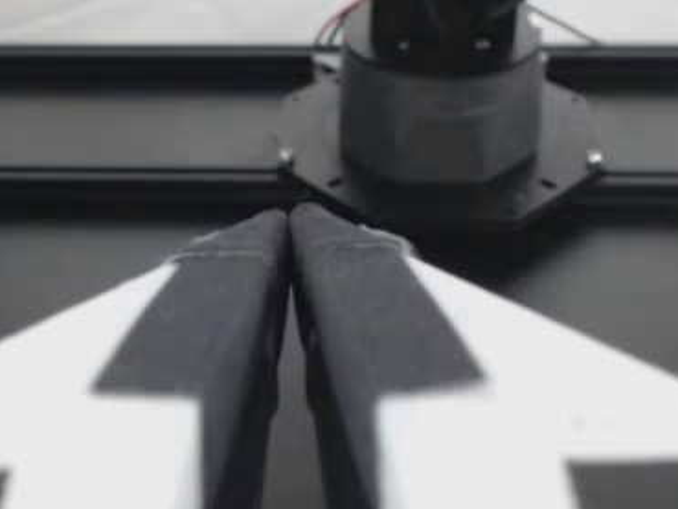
depth of the point at [456, 473] ... 6.2 centimeters
the point at [530, 48] depth ... 60.6 centimeters
depth margin the point at [248, 177] over the point at [377, 331] ... 58.2 centimeters
distance between the point at [530, 48] and the point at [456, 473] ... 56.4 centimeters
the point at [160, 41] distance from viewpoint ... 83.6 centimeters
